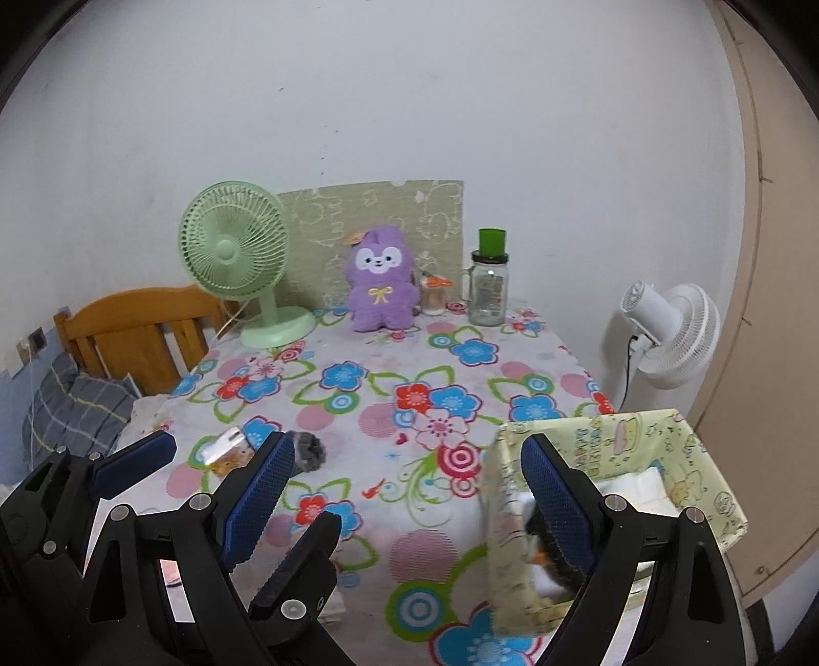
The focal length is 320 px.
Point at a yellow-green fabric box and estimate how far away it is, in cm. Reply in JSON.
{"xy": [588, 445], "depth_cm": 23.4}
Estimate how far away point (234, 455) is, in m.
0.255
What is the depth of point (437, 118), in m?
0.526
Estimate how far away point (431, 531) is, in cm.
25.3
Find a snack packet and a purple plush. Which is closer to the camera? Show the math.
Snack packet: pixel (228, 451), depth ≈ 24.9 cm
Purple plush: pixel (381, 279), depth ≈ 58.4 cm
Comparison: 24.9 < 58.4
Closer: snack packet
